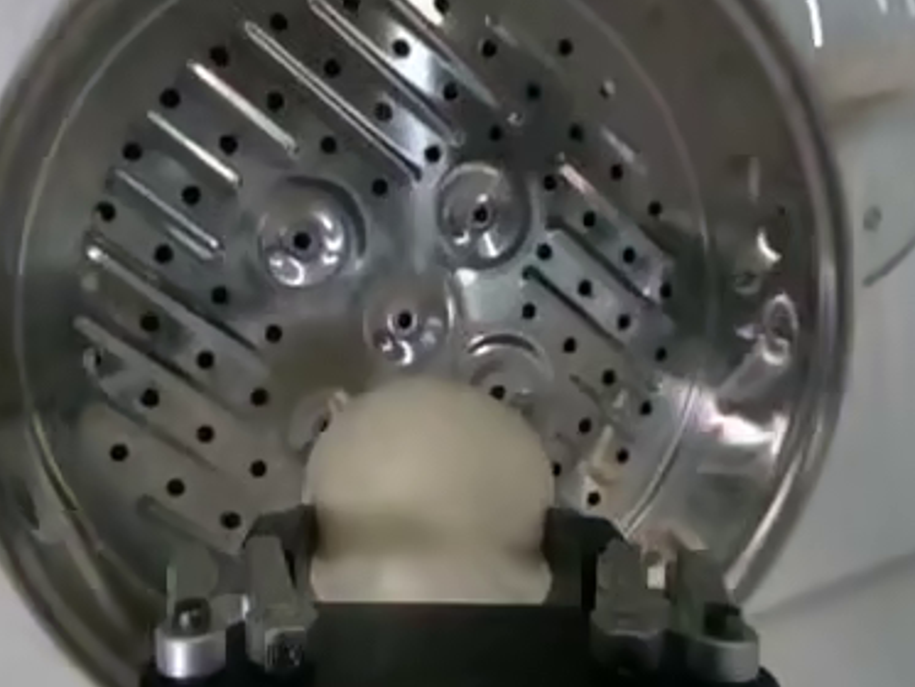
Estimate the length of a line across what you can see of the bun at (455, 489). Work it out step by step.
Real size ≈ 7.3 cm
Opposite edges: (305, 489), (553, 489)
Size in pixels = 553 - 305 = 248 px
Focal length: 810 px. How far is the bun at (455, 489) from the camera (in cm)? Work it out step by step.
Depth = focal length × real size / size in pixels = 810 × 7.3 / 248 = 23.8 cm
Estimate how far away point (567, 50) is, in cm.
32.4
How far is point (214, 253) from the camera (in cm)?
29.2
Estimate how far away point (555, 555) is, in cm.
22.9
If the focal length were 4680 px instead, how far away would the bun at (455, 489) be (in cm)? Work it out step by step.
Depth = focal length × real size / size in pixels = 4680 × 7.3 / 248 = 137.8 cm
